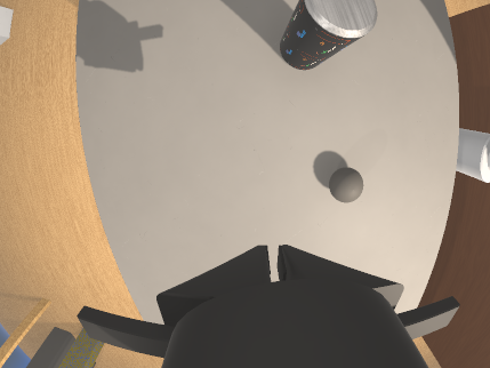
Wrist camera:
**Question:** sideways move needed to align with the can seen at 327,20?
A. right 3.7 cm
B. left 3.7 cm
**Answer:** A. right 3.7 cm

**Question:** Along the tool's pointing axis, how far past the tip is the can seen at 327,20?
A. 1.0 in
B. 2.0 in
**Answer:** B. 2.0 in

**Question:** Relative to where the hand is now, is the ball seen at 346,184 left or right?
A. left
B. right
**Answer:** B. right

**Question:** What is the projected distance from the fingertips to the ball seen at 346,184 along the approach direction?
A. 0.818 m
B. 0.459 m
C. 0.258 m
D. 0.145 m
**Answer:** D. 0.145 m

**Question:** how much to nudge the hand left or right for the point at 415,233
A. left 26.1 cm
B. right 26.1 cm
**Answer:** B. right 26.1 cm

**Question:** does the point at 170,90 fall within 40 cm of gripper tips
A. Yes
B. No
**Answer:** A. Yes

